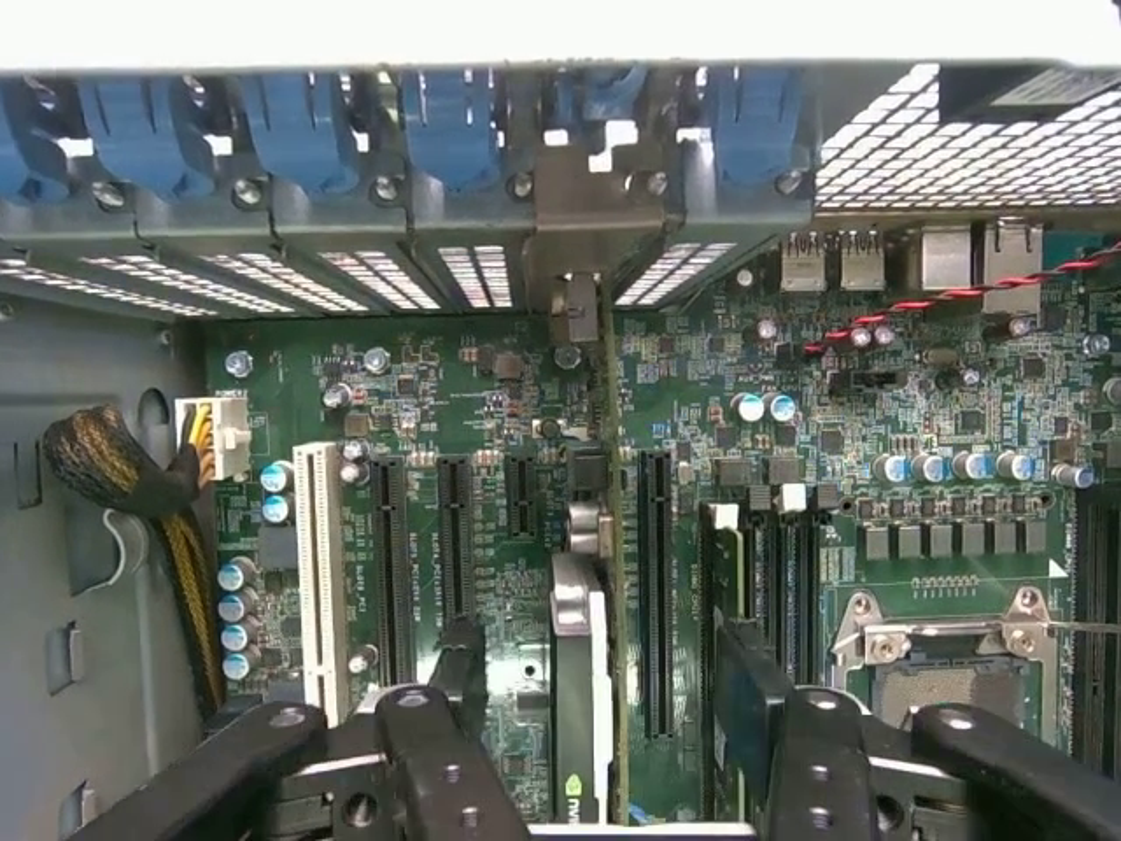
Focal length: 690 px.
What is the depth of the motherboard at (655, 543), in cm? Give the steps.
Real size ≈ 27.0 cm
Opposite edges: (222, 566), (1076, 521)
Size in pixels = √((1076 − 222)² + (566 − 521)²) = 855 px
Distance = focal length × real size / size in pixels = 690 × 27.0 / 855 = 21.8 cm
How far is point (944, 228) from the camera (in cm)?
18.7
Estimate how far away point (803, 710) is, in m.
0.100
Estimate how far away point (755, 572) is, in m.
0.217
